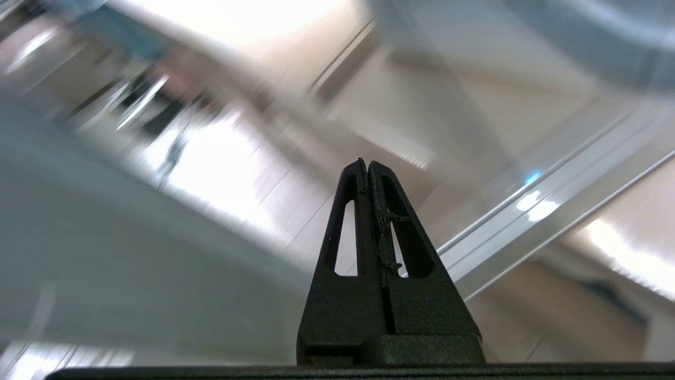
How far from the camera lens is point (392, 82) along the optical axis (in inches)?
20.64

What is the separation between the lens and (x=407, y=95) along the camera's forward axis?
49.7 centimetres
